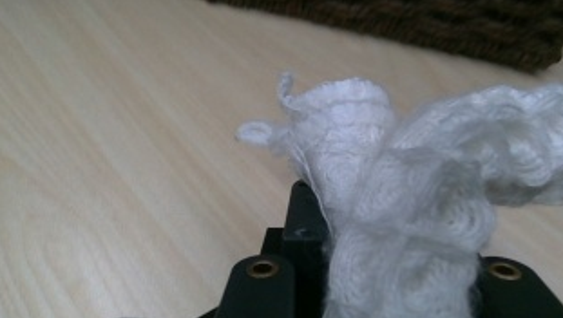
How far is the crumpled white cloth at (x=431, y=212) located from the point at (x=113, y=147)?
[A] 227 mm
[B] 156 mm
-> [B] 156 mm
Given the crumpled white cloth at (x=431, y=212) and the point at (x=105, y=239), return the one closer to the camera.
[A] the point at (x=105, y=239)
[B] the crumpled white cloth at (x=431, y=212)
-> [B] the crumpled white cloth at (x=431, y=212)
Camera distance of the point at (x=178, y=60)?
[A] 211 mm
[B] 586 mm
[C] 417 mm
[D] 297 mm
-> [A] 211 mm
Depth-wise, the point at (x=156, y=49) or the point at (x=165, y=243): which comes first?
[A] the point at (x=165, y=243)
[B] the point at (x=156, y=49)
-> [A] the point at (x=165, y=243)
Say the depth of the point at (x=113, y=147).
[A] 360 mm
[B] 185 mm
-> [B] 185 mm
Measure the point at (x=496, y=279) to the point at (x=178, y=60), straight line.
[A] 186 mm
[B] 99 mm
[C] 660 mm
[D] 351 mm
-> [A] 186 mm
